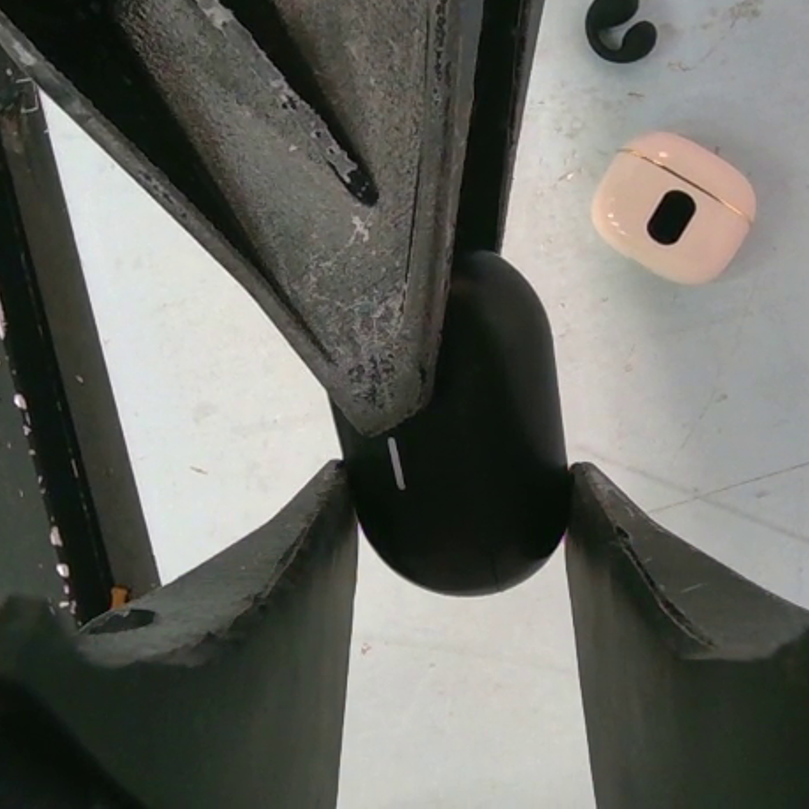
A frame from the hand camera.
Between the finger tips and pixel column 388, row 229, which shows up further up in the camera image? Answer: Pixel column 388, row 229 is further up in the camera image.
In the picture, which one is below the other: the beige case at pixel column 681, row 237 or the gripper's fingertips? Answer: The gripper's fingertips appear below the beige case at pixel column 681, row 237 in the picture.
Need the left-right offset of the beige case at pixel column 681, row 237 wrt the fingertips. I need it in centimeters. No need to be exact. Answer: Looks like 7 cm to the right.
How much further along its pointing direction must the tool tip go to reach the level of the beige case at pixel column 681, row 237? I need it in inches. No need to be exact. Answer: It's 5 in.
